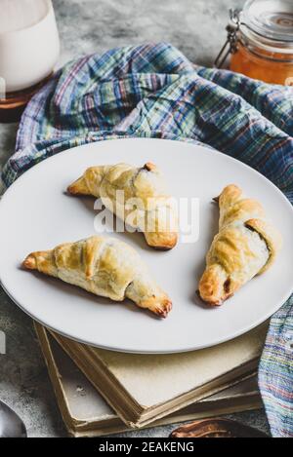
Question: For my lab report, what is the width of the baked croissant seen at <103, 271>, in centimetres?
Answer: 4.8 centimetres.

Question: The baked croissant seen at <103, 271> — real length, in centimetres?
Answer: 12.3 centimetres.

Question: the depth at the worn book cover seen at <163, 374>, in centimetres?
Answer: 83.2 centimetres.

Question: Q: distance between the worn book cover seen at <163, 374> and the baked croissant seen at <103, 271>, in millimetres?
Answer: 98 millimetres.

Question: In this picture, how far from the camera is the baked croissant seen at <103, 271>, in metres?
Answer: 0.844 metres.

